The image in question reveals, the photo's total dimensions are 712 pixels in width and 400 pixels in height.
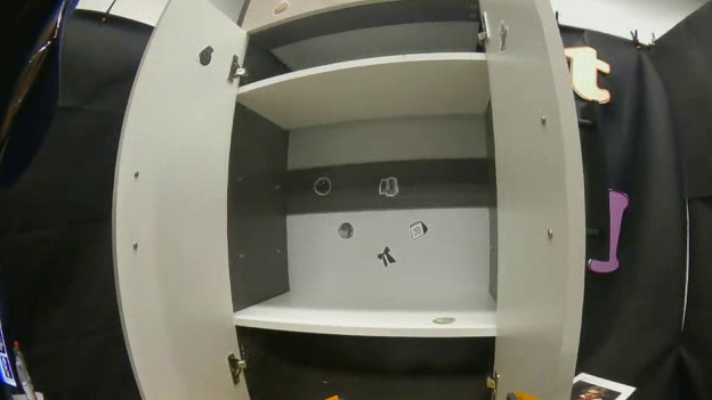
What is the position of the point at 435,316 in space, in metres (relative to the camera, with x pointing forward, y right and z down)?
(0.533, 0.130, 0.217)

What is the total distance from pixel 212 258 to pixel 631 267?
1.17 m

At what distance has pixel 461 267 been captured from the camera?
2.404 ft

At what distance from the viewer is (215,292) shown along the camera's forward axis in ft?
1.88

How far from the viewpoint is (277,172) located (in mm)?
824

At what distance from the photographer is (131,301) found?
1.271 ft

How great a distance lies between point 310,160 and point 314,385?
615mm

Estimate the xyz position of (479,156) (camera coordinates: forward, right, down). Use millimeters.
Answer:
(743, 270, -121)

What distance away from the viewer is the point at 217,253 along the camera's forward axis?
0.59 m

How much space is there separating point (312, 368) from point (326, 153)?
2.008 feet

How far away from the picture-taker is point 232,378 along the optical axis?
0.56 m

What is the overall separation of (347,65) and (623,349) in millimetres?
1238

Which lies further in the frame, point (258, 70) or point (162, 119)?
point (258, 70)

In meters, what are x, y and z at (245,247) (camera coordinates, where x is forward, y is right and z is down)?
(0.688, -0.231, 0.101)

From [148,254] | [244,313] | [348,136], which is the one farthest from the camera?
[348,136]

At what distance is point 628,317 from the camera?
80.4 cm

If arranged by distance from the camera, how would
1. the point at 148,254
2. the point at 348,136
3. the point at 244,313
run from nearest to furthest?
the point at 148,254
the point at 244,313
the point at 348,136

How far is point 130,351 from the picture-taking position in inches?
14.18

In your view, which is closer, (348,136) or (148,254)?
(148,254)

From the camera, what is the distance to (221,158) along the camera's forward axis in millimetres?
616

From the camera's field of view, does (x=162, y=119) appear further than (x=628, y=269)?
No

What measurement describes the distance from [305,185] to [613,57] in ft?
4.08

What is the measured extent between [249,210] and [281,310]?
246 millimetres
